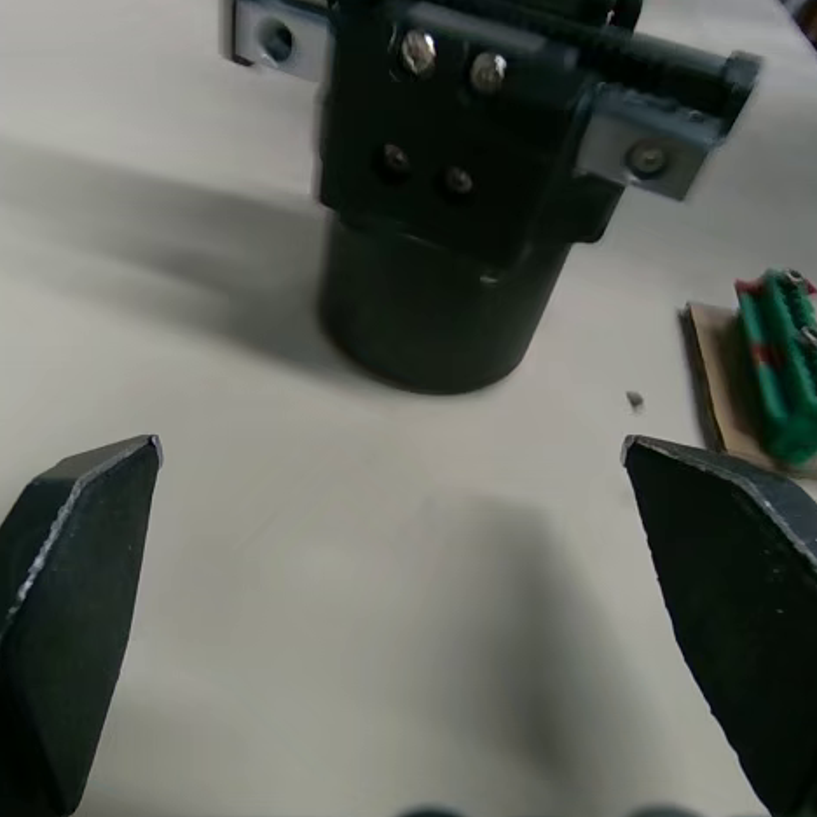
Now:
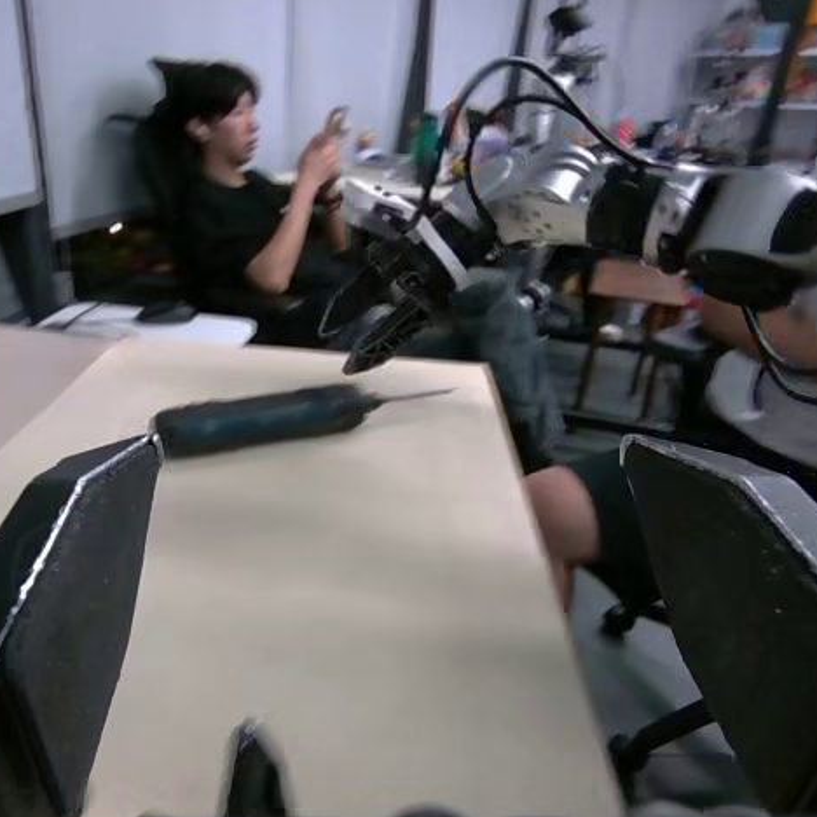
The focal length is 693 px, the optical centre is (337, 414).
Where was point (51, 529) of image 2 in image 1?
on the gripper
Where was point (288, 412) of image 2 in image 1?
out of view
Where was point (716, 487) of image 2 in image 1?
on the gripper
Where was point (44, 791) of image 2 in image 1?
on the gripper
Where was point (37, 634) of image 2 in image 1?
on the gripper
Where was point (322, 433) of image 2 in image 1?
out of view
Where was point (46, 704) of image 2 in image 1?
on the gripper
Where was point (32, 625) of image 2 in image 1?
on the gripper
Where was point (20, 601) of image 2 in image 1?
on the gripper
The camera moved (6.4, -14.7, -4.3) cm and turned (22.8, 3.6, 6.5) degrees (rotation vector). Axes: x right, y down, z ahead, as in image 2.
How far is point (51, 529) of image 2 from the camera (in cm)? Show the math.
Match in image 1: it moves with the camera, so can't triangulate
Estimated depth ≈ 7.0 cm
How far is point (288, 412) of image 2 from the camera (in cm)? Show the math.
Match in image 1: out of view, so can't triangulate
Estimated depth ≈ 53.7 cm
